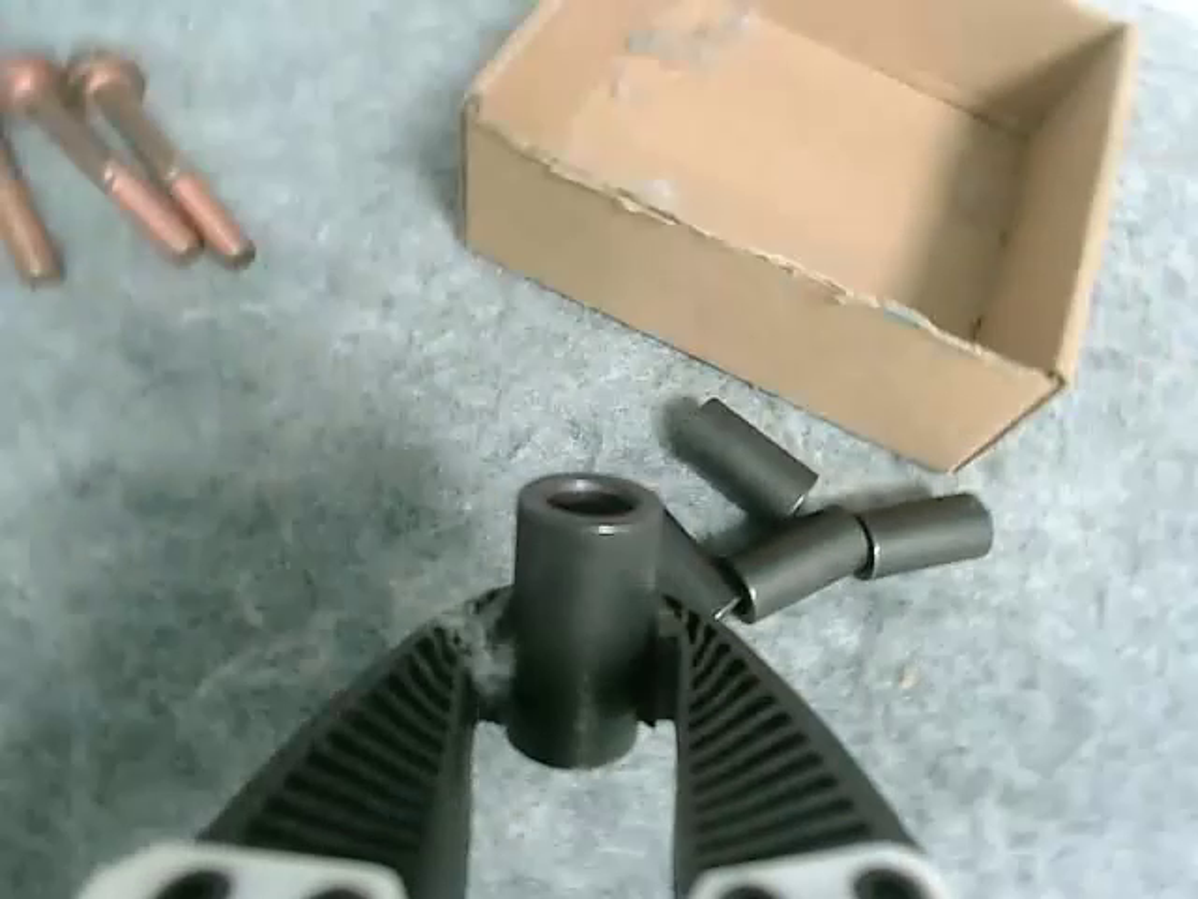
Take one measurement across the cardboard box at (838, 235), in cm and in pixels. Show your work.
True size ≈ 16.6 cm
Opposite edges: (465, 235), (1101, 235)
Size in the image = 1101 − 465 = 636 px
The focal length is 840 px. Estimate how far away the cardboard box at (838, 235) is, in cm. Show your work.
Depth = focal length × true size ÷ size in the image = 840 × 16.6 ÷ 636 = 21.9 cm
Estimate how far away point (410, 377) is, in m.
0.221
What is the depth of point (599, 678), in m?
0.105
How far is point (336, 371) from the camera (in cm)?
21.8
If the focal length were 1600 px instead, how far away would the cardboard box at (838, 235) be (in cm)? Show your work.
Depth = focal length × true size ÷ size in the image = 1600 × 16.6 ÷ 636 = 41.8 cm
